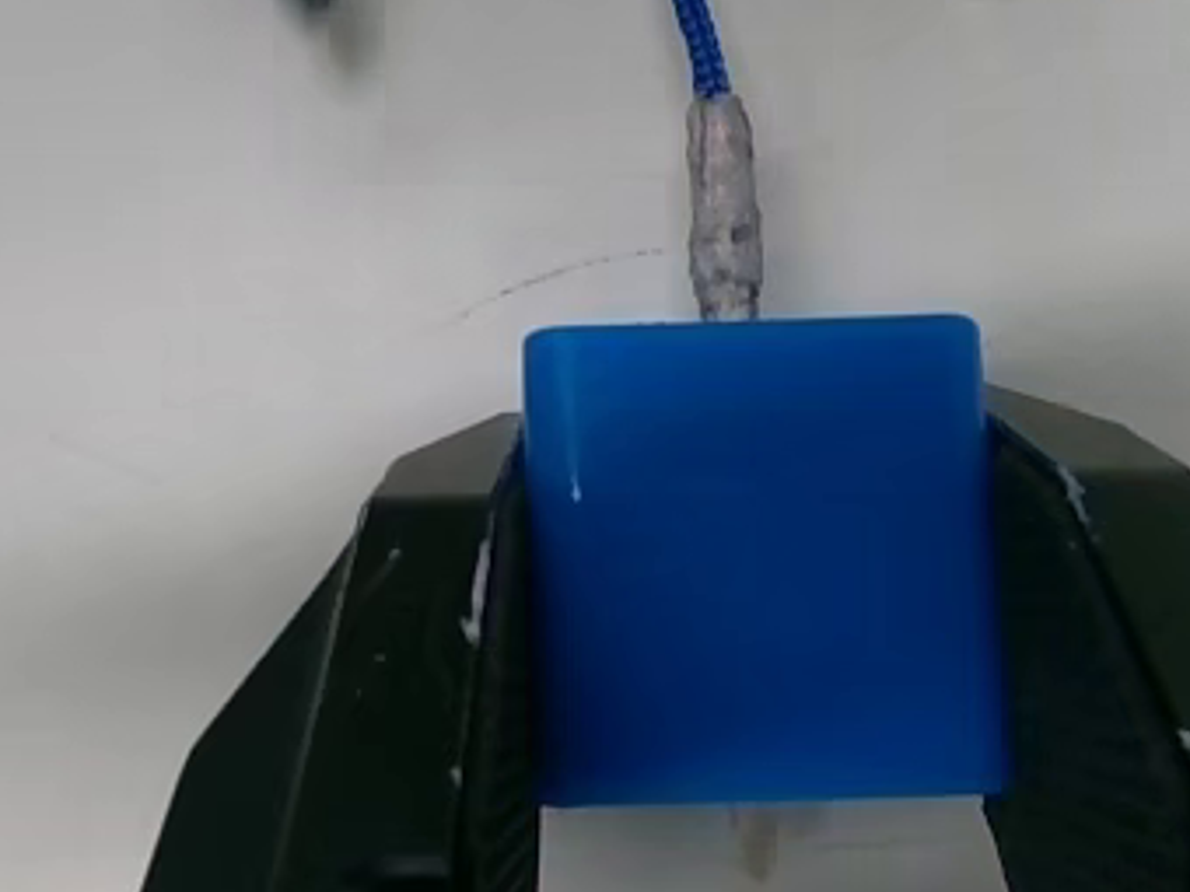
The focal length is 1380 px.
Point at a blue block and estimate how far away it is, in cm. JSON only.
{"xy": [768, 550], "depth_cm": 8.2}
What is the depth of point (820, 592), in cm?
8.1
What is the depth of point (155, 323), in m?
0.110
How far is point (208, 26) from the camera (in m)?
0.114
